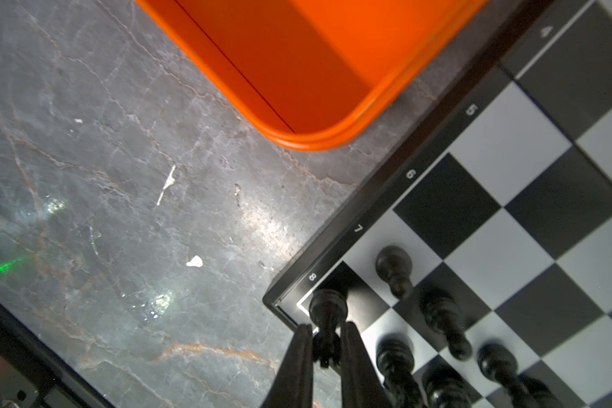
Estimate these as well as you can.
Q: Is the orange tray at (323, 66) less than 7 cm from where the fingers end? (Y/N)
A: N
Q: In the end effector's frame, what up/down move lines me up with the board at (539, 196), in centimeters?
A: You'd move 4.7 cm up.
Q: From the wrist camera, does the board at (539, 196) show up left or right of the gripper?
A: Right, I think.
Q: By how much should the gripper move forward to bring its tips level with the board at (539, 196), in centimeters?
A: Roughly 2.1 cm.
